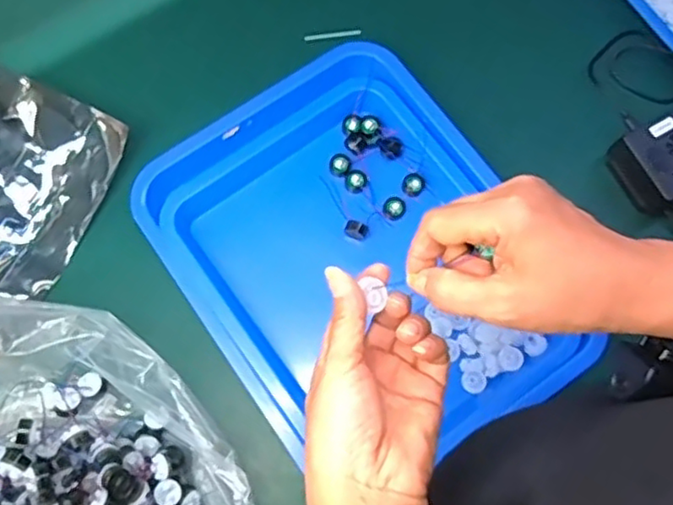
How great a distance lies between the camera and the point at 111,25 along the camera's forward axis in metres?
0.905

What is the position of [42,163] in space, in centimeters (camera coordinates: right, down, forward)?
(-28.4, -8.6, 62.1)

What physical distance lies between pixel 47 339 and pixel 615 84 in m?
0.609

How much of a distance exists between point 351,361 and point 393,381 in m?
0.048

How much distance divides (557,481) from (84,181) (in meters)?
0.504

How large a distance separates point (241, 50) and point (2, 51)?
33.7 centimetres

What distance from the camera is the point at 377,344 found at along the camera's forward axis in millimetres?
388

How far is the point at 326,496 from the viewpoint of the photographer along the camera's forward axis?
0.309 meters

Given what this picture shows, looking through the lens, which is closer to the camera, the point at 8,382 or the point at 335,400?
the point at 335,400

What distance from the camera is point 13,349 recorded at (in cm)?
52.0

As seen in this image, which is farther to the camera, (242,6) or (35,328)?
(242,6)

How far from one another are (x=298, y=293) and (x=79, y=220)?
223mm

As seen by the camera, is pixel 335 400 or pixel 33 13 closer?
pixel 335 400

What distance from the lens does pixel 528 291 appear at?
1.057 ft

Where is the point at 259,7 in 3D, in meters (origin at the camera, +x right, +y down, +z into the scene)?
(-0.098, -0.313, 0.828)

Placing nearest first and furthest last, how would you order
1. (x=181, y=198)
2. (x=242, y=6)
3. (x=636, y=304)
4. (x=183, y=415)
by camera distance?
(x=636, y=304) → (x=183, y=415) → (x=181, y=198) → (x=242, y=6)

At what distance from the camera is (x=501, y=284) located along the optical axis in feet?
1.068

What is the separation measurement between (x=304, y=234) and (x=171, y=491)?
25.8 cm

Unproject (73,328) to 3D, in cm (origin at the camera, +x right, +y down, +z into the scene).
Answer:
(-22.6, 6.6, 55.2)

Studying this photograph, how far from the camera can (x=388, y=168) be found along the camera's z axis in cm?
63.8

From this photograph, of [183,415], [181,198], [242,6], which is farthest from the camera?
[242,6]

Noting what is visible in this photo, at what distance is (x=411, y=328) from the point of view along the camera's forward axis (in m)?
0.359

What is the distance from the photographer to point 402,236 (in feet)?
1.986
